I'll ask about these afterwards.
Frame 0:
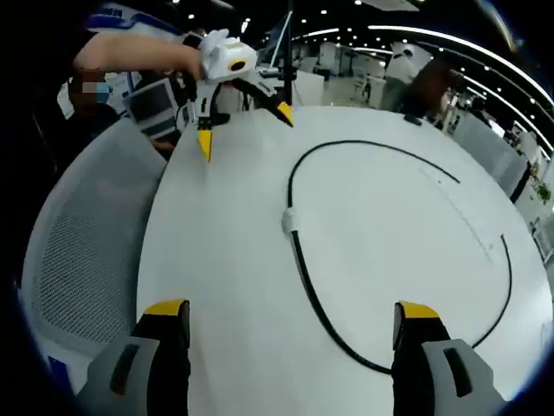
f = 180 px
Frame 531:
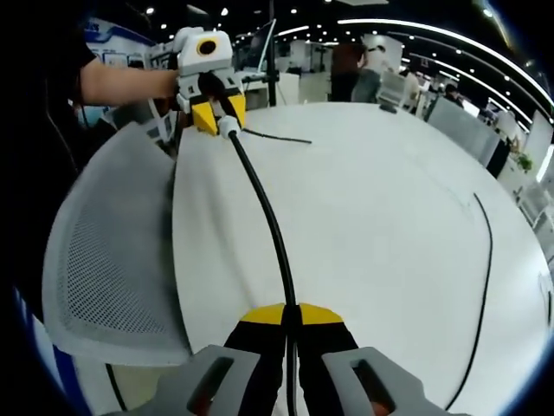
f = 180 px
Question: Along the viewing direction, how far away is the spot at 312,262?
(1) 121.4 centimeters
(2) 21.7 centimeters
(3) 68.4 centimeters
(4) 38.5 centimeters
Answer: 2

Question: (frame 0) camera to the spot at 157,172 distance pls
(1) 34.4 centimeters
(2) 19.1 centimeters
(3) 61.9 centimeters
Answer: 1

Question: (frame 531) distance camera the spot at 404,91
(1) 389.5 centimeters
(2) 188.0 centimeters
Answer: 2

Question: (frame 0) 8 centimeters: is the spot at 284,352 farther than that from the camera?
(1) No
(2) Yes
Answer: 2

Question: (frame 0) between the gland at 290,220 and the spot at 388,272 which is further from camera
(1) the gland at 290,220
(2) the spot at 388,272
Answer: 1

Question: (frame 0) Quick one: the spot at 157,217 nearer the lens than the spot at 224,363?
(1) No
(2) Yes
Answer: 1

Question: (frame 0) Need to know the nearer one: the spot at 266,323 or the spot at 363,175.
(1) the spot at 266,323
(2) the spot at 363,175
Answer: 1

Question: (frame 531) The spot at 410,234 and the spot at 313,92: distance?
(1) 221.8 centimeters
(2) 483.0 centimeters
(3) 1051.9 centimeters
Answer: 2

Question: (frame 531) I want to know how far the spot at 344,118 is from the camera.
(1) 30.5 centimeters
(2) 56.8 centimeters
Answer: 2

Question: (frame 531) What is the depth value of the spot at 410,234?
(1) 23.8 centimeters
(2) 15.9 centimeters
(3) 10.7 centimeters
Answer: 1

